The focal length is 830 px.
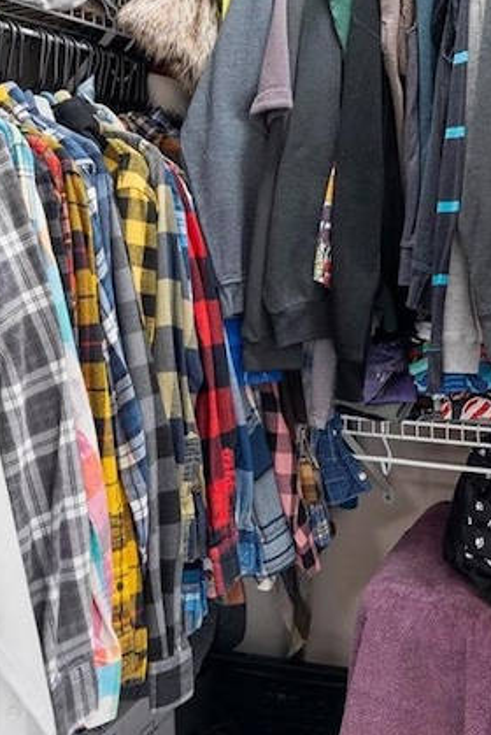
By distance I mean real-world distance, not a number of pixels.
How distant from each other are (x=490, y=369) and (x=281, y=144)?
469 mm

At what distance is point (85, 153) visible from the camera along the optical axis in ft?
3.87

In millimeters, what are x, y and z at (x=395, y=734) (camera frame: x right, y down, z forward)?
(250, 581, 1470)

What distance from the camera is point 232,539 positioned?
135 cm

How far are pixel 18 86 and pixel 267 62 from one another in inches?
16.0

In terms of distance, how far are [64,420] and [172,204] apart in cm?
40

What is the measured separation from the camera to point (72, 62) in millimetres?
1447

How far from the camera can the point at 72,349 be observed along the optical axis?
1.05 meters

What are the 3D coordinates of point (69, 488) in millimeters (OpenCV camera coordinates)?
(-200, 131, 1020)

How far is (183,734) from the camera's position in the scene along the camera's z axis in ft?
6.89

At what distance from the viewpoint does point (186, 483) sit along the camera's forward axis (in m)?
1.25

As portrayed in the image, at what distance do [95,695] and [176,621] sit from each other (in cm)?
20

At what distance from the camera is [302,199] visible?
1.23 metres

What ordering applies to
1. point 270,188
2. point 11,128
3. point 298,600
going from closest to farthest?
1. point 11,128
2. point 270,188
3. point 298,600

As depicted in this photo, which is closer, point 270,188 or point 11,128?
point 11,128

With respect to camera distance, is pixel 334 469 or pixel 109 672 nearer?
pixel 109 672

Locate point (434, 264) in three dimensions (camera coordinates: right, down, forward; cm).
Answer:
(26, -15, 115)

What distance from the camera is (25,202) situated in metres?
1.02

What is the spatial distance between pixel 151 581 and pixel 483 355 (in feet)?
1.82

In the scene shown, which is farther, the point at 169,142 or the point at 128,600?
the point at 169,142

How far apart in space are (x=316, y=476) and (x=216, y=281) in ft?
1.46

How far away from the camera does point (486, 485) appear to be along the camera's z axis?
4.87 feet

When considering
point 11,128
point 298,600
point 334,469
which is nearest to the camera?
point 11,128
